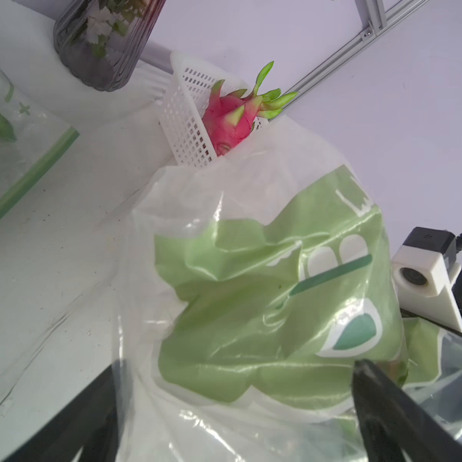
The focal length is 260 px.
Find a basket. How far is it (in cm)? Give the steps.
Location: (196, 74)
Edge pixels: (172, 151), (213, 65)
Size in pixels = √((213 - 172)² + (151 - 65)²) = 95 px
Physical size ≈ 16.9 cm
Depth = focal length · physical size / size in pixels = 260 · 16.9 / 95 = 46.3 cm
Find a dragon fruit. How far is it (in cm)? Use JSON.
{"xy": [232, 111], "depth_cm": 47.9}
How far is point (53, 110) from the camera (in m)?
0.33
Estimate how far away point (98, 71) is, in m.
0.37
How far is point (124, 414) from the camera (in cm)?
8.6
